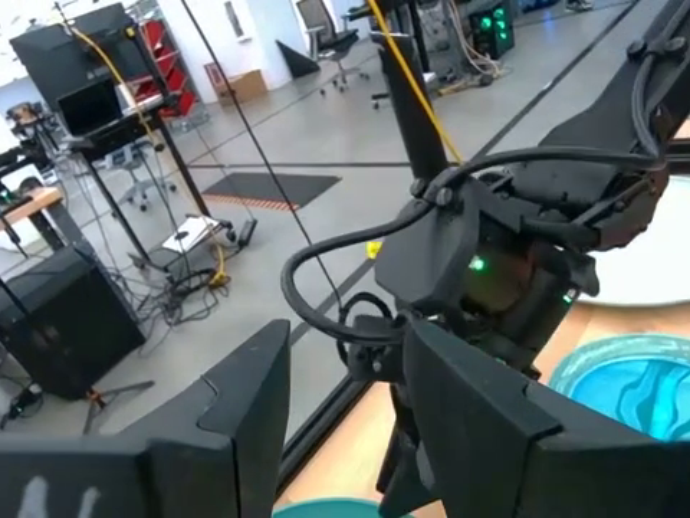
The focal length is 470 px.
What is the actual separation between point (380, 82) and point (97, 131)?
387.7 centimetres

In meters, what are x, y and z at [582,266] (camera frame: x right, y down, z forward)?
(0.150, 0.005, 0.305)

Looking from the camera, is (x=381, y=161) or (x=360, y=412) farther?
(x=381, y=161)

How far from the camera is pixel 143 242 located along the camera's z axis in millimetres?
3468

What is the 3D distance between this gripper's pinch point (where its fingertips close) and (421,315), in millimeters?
154

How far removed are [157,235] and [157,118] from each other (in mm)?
1056

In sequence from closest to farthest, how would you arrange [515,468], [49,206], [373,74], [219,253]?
[515,468], [49,206], [219,253], [373,74]

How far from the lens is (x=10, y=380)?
260.3 cm

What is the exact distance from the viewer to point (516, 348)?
30.1 cm

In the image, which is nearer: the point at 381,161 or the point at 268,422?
the point at 268,422

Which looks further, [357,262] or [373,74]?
[373,74]

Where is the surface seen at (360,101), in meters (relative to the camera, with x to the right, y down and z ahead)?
(0.159, -1.771, 5.285)

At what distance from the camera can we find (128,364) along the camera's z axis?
7.826 ft

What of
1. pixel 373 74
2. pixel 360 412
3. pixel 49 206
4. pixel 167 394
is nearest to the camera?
pixel 360 412

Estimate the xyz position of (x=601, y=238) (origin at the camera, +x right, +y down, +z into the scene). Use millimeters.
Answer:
(141, -11, 266)

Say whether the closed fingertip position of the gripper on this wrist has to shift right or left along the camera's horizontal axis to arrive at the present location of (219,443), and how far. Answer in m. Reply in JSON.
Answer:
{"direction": "left", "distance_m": 0.017}

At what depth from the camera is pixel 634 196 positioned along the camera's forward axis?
273 mm

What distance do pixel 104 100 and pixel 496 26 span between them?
3.860 meters

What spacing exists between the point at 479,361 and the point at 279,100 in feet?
22.540

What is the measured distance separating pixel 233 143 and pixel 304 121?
0.917 meters

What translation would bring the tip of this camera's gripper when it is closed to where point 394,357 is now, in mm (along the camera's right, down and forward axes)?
(28, 41, 184)

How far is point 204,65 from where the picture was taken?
660.9 cm

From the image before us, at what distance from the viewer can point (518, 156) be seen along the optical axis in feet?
0.942

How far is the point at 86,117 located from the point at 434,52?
3.657 metres

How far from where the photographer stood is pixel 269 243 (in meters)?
3.050

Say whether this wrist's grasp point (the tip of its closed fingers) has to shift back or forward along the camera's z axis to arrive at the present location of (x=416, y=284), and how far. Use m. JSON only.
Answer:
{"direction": "forward", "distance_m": 0.145}

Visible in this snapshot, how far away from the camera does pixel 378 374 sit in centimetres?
29.6
